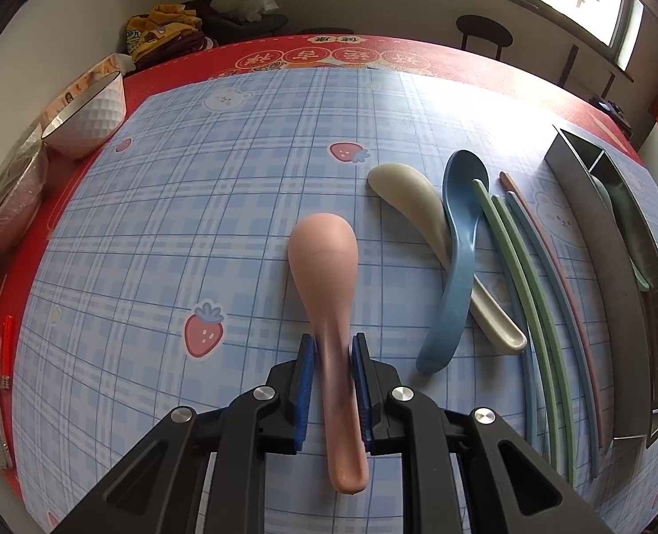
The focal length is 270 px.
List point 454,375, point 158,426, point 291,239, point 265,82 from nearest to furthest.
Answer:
point 158,426 → point 454,375 → point 291,239 → point 265,82

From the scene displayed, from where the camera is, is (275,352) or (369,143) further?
(369,143)

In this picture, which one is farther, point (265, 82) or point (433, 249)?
point (265, 82)

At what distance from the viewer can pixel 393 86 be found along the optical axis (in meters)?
0.249

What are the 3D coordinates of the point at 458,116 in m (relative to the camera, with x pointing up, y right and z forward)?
(0.152, 0.129, 0.222)

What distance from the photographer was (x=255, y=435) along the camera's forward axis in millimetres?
59

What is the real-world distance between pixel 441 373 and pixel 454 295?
0.129 ft

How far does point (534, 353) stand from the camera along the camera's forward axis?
0.390 ft

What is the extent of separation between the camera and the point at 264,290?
0.144 meters

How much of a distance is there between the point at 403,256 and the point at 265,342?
88mm

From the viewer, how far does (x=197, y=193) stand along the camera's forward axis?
0.591 ft

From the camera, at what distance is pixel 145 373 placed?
0.398 feet

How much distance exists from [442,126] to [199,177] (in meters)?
0.214

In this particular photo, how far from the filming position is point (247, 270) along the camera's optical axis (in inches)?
5.87

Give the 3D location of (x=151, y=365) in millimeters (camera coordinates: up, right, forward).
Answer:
(-55, -101, 124)

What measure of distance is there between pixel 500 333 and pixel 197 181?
22.5 cm

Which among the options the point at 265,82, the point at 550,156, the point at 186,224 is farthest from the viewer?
the point at 265,82

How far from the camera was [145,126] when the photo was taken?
246mm

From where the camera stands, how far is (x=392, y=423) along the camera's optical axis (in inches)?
2.70

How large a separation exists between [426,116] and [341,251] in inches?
7.18

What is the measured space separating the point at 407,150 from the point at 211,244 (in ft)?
0.518

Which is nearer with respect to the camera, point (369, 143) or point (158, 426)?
point (158, 426)

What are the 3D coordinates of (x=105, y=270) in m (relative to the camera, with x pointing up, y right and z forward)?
(-0.001, -0.167, 0.154)
